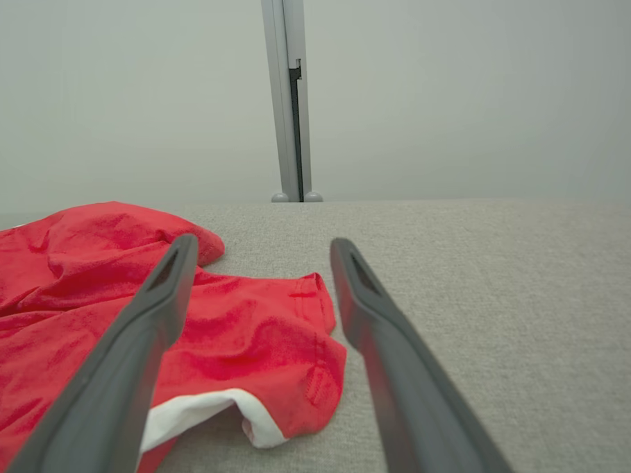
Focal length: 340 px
Give the depth of the shorts at x=67, y=315 relative to the camera. Answer: 212 millimetres
Is the spot at x=182, y=297 farther from the camera than the spot at x=269, y=78? Reply YES or NO. Answer: NO
Under 90 millimetres from the camera, the spot at x=262, y=312? Reply YES or NO. Answer: NO
Which one's nearer, the spot at x=327, y=81 or the spot at x=82, y=198? Answer: the spot at x=327, y=81
Distance of the spot at x=562, y=282 from the lens? Answer: 276 millimetres
Along the viewing direction, how far away is the spot at x=616, y=253? Answer: 308 millimetres
